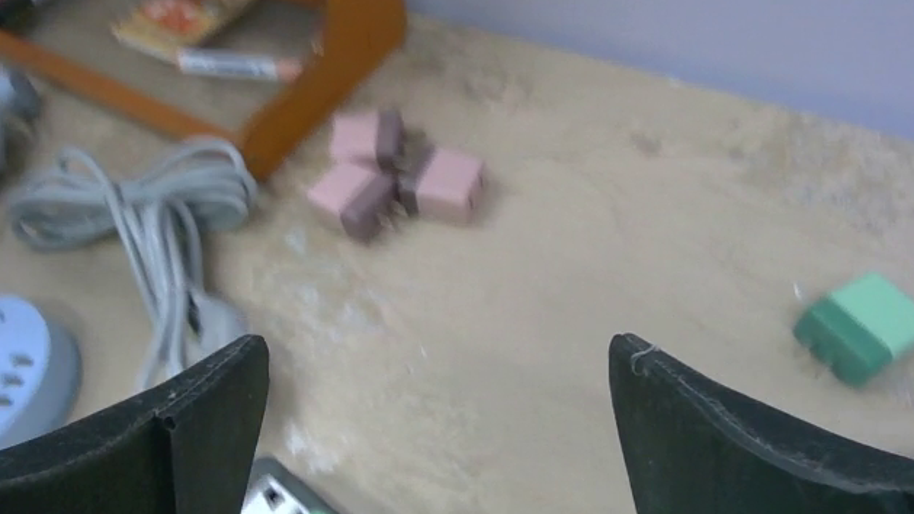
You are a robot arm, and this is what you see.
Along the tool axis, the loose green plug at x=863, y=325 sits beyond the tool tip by 88 millimeters.
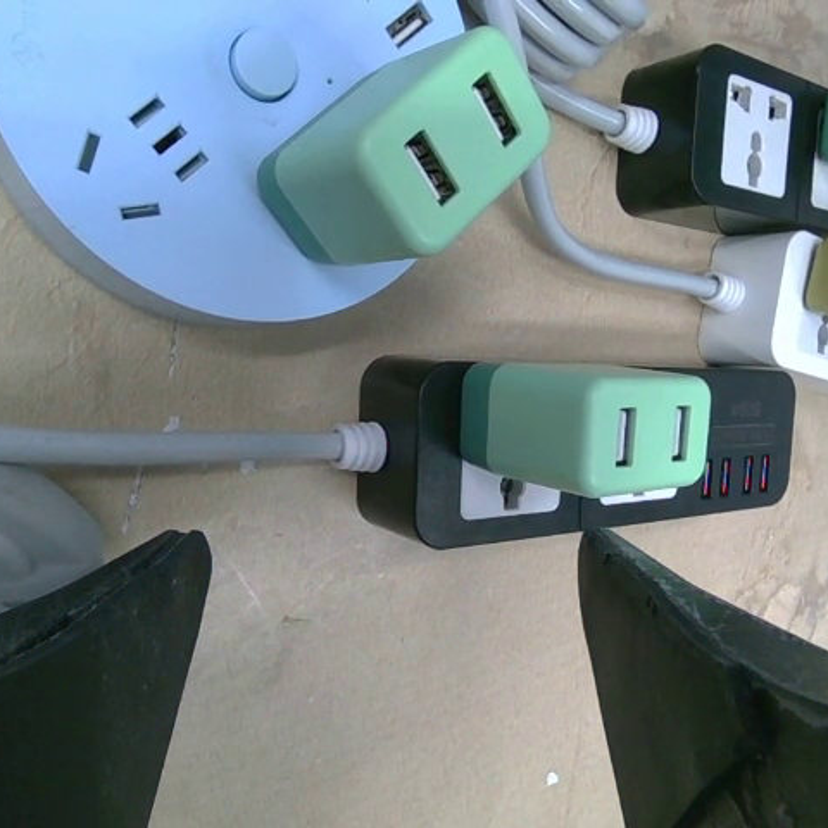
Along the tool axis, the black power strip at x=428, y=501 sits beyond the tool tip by 29 millimeters.
